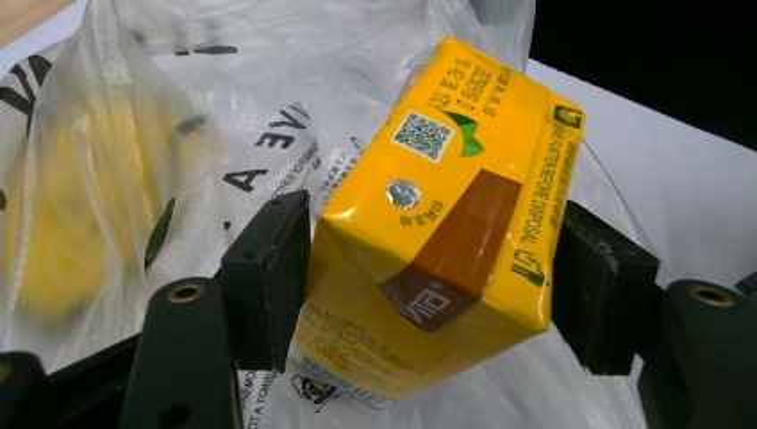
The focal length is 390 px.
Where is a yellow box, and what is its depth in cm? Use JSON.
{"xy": [434, 242], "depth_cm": 6.4}
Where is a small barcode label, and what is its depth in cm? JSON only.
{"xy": [424, 136], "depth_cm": 7.5}
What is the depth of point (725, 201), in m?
0.26
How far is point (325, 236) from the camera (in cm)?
6.7
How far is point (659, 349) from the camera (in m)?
0.07
